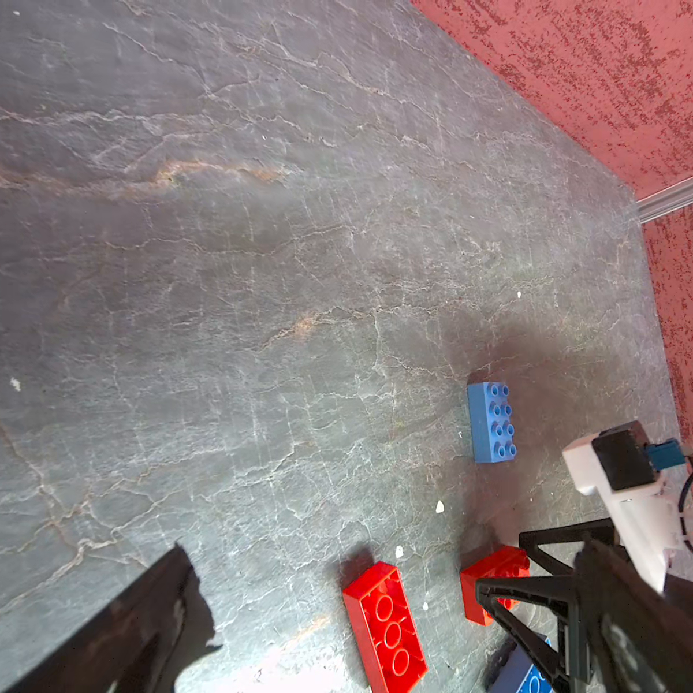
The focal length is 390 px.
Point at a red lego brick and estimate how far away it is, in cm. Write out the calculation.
Location: (375, 602)
Edges: (356, 639), (413, 621)
Span in pixels = sqrt((413 - 356)^2 + (639 - 621)^2) = 60 px
True span ≈ 3.7 cm
Depth = focal length * true span / span in pixels = 390 * 3.7 / 60 = 24.1 cm
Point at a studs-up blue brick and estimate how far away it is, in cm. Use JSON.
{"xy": [487, 395], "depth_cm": 33.7}
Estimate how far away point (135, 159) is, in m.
0.215
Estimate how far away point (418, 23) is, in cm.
41.2
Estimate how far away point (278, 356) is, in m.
0.244
